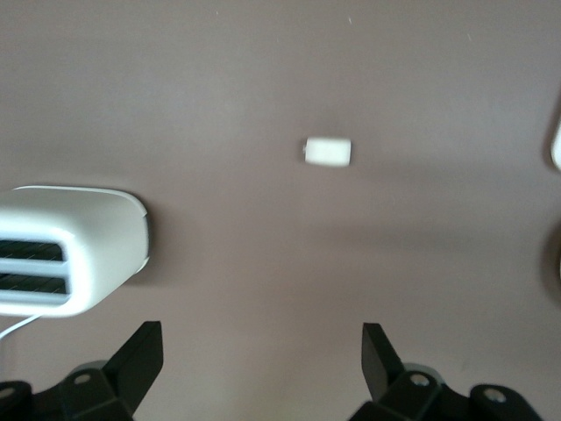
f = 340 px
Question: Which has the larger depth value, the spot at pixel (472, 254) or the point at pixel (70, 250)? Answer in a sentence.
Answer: Of the pair the spot at pixel (472, 254) and the point at pixel (70, 250), the one farther out is the spot at pixel (472, 254).

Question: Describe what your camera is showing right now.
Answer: A white toaster-like appliance with two dark slots and a small white object rest on a plain greyish-brown surface, with two black gripper fingers at the bottom and parts of other things at the right edge.

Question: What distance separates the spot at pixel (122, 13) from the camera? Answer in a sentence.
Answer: The spot at pixel (122, 13) has a depth from the camera of 467 mm.

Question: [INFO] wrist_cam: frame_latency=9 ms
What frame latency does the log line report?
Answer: 9 ms

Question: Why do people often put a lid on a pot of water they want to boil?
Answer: A lid keeps heat in, so the water boils sooner.

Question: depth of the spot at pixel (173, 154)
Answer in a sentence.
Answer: The depth at the spot at pixel (173, 154) is 509 mm.

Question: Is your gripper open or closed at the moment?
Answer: It is open, with a wide gap between the two fingers.

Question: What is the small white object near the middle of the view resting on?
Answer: It is resting on a plain greyish-brown surface.

